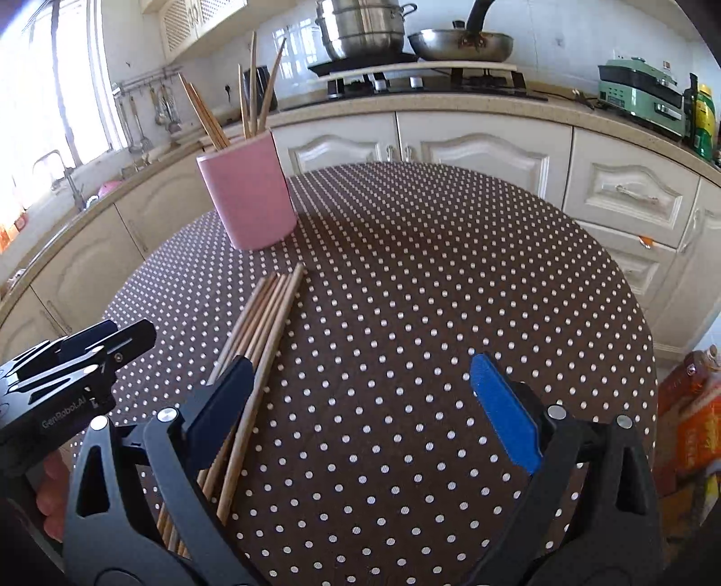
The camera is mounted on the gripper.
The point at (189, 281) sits 25.8 cm from the camera.
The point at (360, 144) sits 66.5 cm from the camera.
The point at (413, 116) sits 55.4 cm from the camera.
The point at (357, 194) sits 33.9 cm from the camera.
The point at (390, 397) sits 14.0 cm from the camera.
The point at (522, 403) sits 7.0 cm from the camera.
